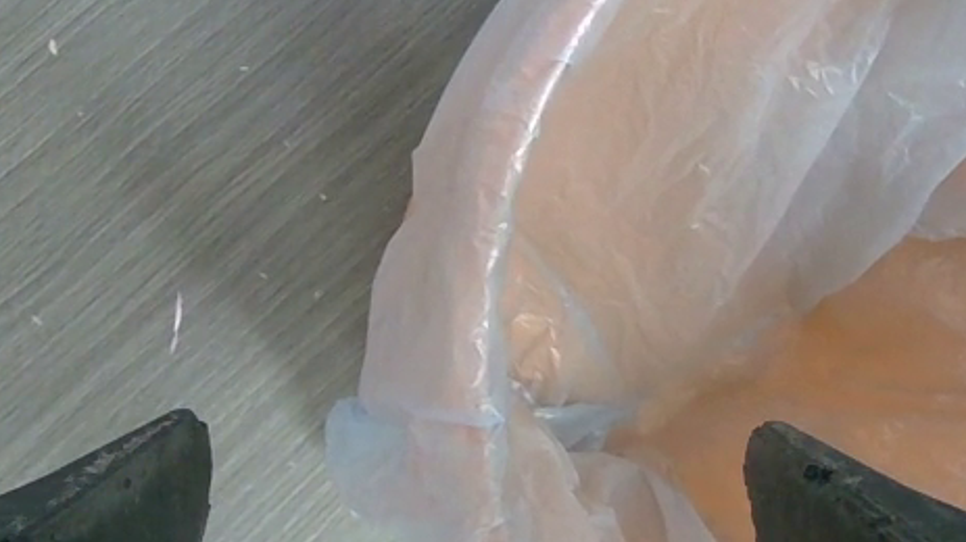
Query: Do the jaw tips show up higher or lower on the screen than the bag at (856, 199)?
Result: lower
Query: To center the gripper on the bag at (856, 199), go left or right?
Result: right
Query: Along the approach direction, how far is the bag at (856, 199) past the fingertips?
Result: approx. 5.8 in
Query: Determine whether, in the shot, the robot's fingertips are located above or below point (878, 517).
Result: above
